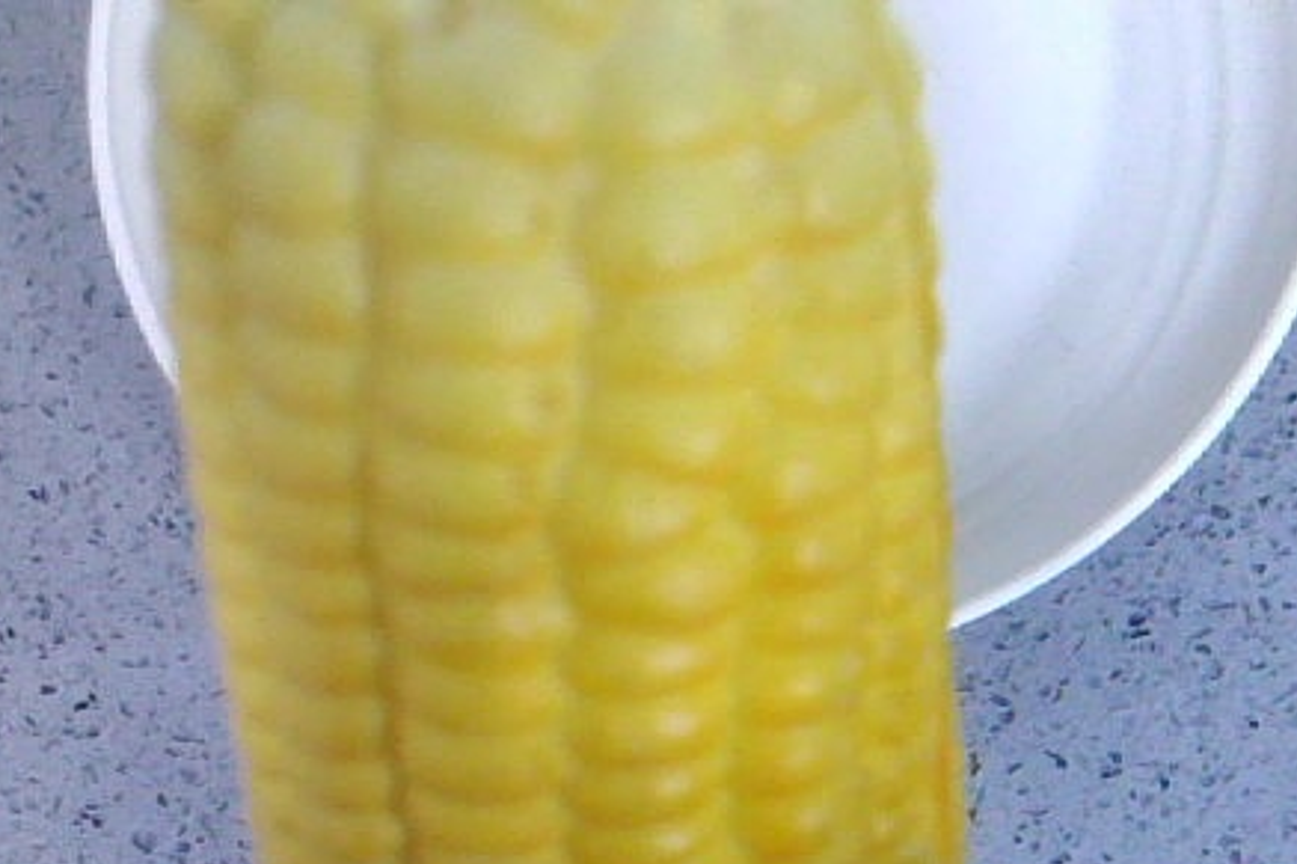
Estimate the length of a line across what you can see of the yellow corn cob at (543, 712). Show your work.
True size ≈ 4.3 cm
Edges: (237, 728), (952, 691)
Size in the image = √((952 - 237)² + (728 - 691)²) = 716 px
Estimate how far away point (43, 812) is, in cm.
25.8
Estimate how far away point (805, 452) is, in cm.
7.5
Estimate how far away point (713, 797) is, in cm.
8.1
